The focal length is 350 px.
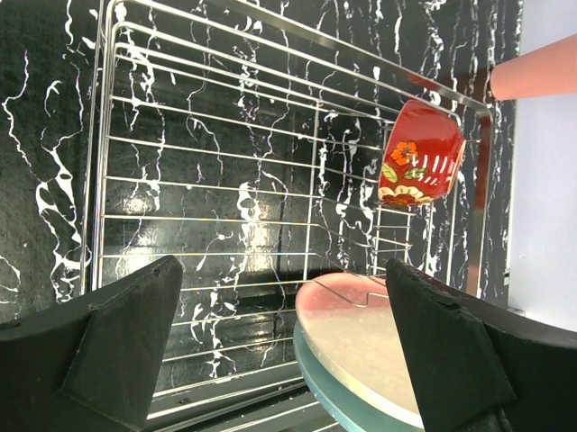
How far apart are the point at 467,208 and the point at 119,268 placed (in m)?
0.536

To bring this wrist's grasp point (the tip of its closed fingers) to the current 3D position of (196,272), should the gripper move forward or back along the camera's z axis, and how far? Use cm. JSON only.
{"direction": "forward", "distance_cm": 18.2}

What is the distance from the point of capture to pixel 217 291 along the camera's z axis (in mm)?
345

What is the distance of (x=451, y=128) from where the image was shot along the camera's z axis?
346 millimetres

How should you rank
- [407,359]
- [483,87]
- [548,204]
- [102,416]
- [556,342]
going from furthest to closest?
[548,204] → [483,87] → [407,359] → [102,416] → [556,342]

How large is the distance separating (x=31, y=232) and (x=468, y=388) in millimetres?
293

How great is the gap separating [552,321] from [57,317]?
88.1cm

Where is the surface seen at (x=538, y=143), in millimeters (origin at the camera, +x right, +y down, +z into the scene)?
(511, -156, 713)

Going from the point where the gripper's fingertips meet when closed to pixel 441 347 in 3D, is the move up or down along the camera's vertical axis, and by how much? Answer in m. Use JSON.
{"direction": "down", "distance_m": 0.017}

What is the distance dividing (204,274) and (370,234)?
0.228 metres

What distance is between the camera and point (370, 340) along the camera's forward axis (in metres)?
0.310

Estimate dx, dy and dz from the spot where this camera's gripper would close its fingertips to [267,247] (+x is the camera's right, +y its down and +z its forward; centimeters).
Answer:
(-2.2, 1.0, 22.4)

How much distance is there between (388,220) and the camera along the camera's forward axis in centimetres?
47.8

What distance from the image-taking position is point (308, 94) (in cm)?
39.0

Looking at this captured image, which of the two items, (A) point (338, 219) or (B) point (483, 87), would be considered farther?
(B) point (483, 87)

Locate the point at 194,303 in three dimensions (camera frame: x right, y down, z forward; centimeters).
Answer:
(-9.0, 8.0, 33.2)

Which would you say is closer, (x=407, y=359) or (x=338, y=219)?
(x=407, y=359)

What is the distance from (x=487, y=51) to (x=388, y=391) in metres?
0.599

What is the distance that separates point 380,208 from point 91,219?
0.338 m

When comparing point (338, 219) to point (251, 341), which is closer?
point (251, 341)

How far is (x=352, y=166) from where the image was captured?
43.4cm

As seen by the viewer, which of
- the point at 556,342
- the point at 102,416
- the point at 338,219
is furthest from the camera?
the point at 338,219

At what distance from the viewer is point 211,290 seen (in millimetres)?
341

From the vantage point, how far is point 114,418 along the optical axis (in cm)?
9.1

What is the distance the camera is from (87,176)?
275 mm

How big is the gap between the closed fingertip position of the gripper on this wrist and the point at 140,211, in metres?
0.197

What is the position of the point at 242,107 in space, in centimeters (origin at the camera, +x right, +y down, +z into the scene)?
(-4.7, -11.0, 34.6)
